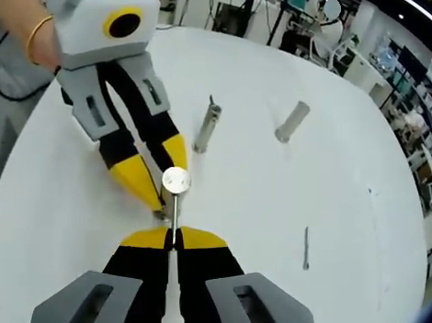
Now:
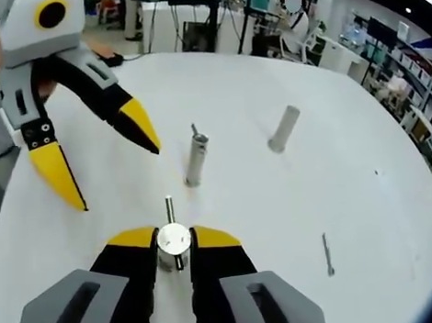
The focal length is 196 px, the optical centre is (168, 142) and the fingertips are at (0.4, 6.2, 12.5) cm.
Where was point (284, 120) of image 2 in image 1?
[293, 114]
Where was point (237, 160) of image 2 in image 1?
[243, 138]
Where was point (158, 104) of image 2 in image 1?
[180, 72]
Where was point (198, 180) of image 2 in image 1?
[205, 147]
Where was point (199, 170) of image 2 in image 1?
[208, 137]
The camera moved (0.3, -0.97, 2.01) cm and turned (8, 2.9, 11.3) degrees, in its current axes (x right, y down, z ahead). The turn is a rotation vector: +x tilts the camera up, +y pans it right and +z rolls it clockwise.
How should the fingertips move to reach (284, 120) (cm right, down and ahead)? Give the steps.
Match in image 1: (293, 114)
Lens distortion: too large to triangulate
Estimated depth ≈ 21.0 cm
Right of the camera ≈ 14.3 cm
Down from the camera ≈ -2.7 cm
From the fingertips = (right, down, depth) - fingertips = (14.3, -2.7, 21.0) - (0.4, 6.2, 12.5) = (13.9, -8.9, 8.5) cm
Would closing now pinch that exact spot? no
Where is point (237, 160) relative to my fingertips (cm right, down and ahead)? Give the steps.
Match in image 1: (243, 138)
Lens distortion: small
Without the rotation = (243, 138) rotated by (-8, -2.9, -11.3) degrees = (232, 152)
Disparity in y = 152 - 160 = -8 px, too small to triangulate
Estimated depth ≈ 22.5 cm
Right of the camera ≈ 8.3 cm
Down from the camera ≈ 2.1 cm
From the fingertips = (right, down, depth) - fingertips = (8.3, 2.1, 22.5) - (0.4, 6.2, 12.5) = (7.9, -4.1, 10.0) cm
Would closing now pinch that exact spot? no
